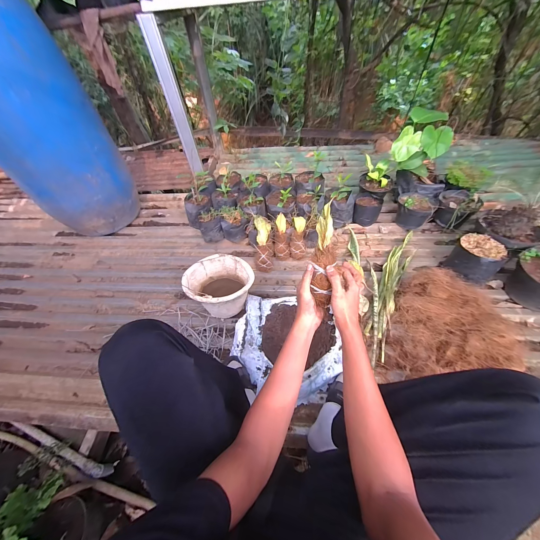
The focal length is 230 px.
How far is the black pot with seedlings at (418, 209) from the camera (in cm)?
112.4
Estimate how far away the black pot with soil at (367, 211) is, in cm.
118.8
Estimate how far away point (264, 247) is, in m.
1.001
